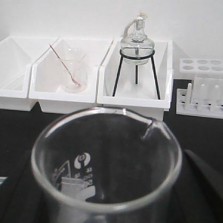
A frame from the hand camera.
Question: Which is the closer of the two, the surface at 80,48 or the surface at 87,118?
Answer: surface at 87,118

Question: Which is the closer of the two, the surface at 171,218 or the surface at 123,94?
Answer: surface at 171,218

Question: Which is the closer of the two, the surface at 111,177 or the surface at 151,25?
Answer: surface at 111,177

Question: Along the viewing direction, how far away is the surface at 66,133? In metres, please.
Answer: 0.112

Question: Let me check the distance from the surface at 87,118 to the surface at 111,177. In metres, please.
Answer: 0.029

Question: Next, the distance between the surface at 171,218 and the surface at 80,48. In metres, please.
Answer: 0.714

